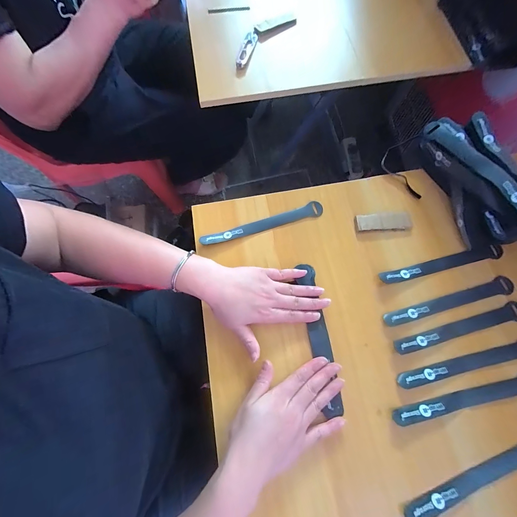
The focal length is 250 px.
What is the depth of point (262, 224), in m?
0.392
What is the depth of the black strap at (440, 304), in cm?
36.1
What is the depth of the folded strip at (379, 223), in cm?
39.2
